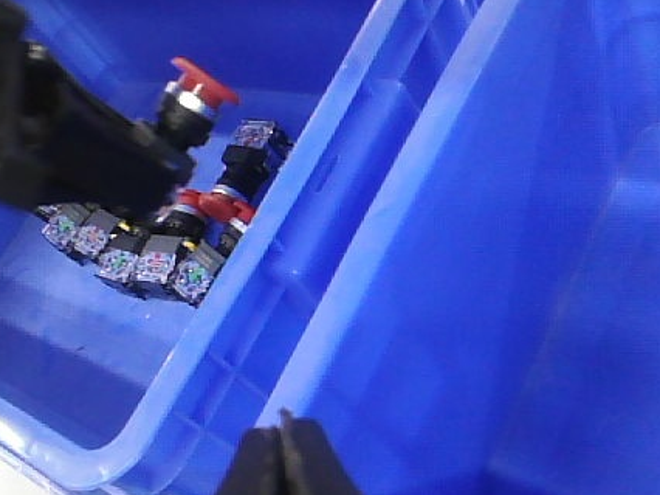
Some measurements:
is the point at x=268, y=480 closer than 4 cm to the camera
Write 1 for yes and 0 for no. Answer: 0
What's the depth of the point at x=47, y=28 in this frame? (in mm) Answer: 645
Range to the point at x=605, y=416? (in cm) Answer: 37.4
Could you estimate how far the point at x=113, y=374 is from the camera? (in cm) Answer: 52.1
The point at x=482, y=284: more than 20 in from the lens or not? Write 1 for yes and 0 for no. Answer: 0
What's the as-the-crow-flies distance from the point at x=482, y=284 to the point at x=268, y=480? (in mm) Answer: 257
